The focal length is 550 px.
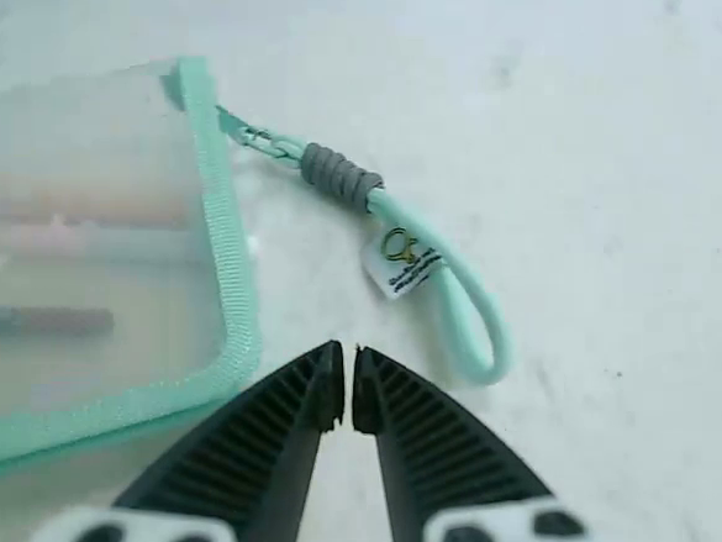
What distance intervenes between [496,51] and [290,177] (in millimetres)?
123

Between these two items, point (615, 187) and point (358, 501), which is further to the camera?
point (615, 187)

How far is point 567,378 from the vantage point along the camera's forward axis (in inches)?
7.20

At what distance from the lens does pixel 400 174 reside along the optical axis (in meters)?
0.231

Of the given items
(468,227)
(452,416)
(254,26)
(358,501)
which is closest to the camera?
(452,416)

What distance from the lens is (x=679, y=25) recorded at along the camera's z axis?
0.280 m

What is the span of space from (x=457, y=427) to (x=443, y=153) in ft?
0.520

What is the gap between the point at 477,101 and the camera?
0.253m

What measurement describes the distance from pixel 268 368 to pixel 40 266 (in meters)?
0.097

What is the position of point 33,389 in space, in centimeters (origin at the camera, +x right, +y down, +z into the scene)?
(-10.7, 3.9, 18.7)

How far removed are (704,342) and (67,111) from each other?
0.904 feet

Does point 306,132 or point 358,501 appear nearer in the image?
point 358,501

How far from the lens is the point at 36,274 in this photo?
0.688 ft

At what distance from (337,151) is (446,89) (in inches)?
2.45

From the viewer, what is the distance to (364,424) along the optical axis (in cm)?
12.6

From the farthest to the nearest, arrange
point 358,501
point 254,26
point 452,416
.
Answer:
1. point 254,26
2. point 358,501
3. point 452,416

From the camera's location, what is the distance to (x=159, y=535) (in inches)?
2.90

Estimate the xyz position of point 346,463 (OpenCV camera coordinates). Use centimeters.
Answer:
(-0.5, 5.9, 17.1)

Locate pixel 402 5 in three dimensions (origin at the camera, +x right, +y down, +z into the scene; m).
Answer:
(0.022, -0.139, 0.292)

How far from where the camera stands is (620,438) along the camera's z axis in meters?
0.172

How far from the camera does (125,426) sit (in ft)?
0.532

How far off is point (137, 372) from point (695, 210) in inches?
8.56

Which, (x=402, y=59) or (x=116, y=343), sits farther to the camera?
(x=402, y=59)
